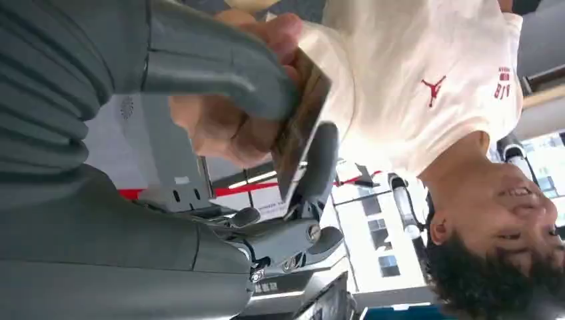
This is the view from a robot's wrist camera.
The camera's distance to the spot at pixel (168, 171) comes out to 3.6 ft.
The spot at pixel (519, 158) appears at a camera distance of 5.0 ft.
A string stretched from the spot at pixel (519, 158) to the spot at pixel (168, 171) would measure 5.8 ft.
